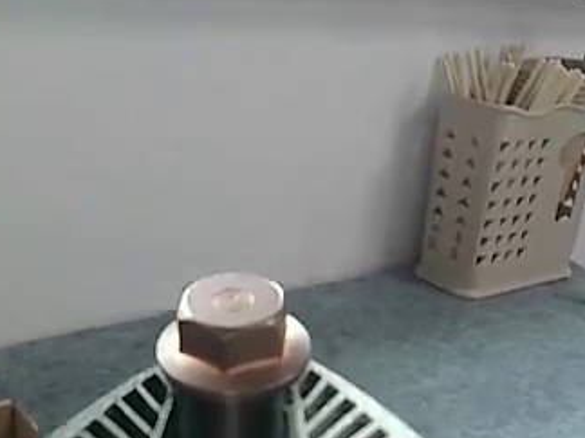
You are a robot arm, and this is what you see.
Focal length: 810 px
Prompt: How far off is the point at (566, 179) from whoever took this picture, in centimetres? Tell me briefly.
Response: The point at (566, 179) appears at a camera distance of 70.9 cm.

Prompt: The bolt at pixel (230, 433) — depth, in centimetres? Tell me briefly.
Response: The distance from the camera to the bolt at pixel (230, 433) is 11.8 cm.

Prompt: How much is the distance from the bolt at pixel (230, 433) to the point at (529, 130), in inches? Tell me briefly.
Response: The 3D distance between the bolt at pixel (230, 433) and the point at (529, 130) comes to 22.8 in.

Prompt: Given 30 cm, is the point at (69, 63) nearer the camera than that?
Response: Nope

